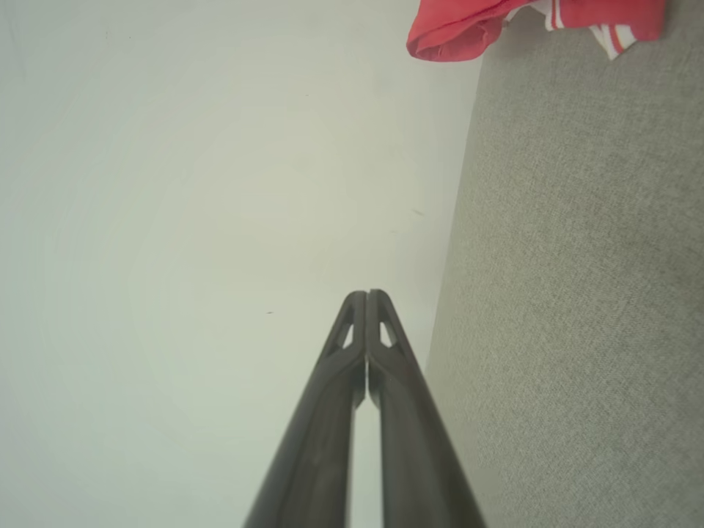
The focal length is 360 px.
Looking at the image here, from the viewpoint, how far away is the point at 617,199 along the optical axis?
158 mm

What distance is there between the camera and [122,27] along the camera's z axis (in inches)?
16.93

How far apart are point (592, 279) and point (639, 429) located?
70 mm

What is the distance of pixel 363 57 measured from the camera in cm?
45.0

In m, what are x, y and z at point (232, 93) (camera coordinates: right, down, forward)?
(-0.142, -0.204, 0.460)

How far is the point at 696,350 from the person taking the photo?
0.12 meters

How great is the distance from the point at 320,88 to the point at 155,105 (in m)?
0.20

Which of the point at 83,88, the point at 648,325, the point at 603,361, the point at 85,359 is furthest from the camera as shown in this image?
the point at 85,359

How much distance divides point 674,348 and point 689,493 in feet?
0.17

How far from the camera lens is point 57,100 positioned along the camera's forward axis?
0.45 m

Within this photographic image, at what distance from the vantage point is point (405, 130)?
1.590 feet

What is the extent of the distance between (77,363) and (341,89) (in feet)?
1.86

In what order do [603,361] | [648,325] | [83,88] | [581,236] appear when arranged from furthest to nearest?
[83,88]
[581,236]
[603,361]
[648,325]

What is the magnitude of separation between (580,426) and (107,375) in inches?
26.14

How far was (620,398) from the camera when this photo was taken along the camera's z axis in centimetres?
14.6

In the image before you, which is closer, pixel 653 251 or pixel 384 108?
pixel 653 251

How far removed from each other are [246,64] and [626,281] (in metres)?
0.46

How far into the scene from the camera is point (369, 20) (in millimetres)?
434

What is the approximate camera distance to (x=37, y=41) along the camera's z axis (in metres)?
0.43

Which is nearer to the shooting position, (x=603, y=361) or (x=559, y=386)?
(x=603, y=361)

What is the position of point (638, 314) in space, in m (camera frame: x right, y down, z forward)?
(0.121, 0.021, 0.140)

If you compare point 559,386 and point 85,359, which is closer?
point 559,386

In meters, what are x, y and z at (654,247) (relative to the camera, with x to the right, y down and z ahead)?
(0.123, -0.007, 0.136)
